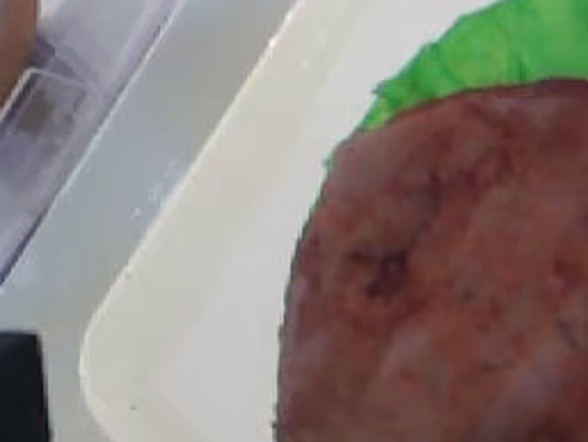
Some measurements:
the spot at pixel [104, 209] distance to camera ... 28.1 centimetres
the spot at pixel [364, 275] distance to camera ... 19.1 centimetres
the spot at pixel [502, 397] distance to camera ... 17.1 centimetres
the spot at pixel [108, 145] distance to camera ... 27.2 centimetres
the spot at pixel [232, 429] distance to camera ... 26.0 centimetres
